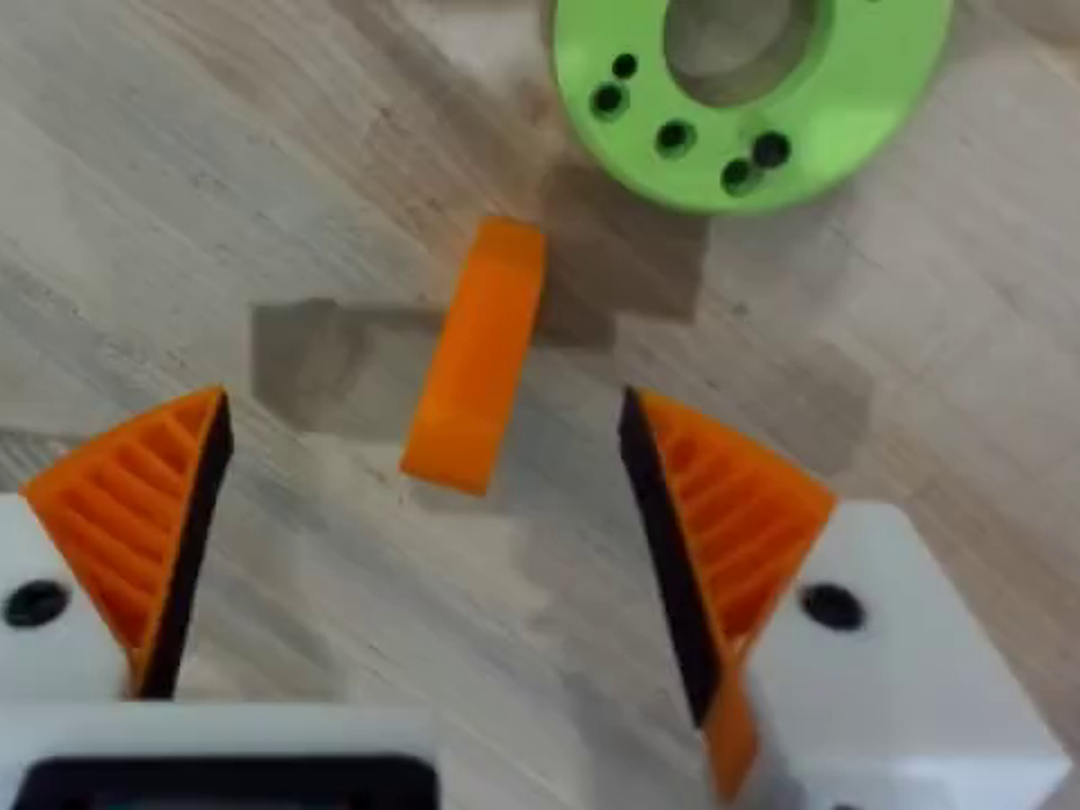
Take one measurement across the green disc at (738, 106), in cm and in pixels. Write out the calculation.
True size ~ 8.2 cm
Edges: (565, 106), (912, 106)
Apparent size = 912 - 565 = 347 px
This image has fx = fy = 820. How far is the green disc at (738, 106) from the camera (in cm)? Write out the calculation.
Depth = focal length * true size / apparent size = 820 * 8.2 / 347 = 19.4 cm
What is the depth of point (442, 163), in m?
0.238
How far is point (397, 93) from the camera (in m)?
0.232
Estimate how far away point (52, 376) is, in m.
0.285
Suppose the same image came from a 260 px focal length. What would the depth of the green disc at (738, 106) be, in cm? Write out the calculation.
Depth = focal length * true size / apparent size = 260 * 8.2 / 347 = 6.1 cm
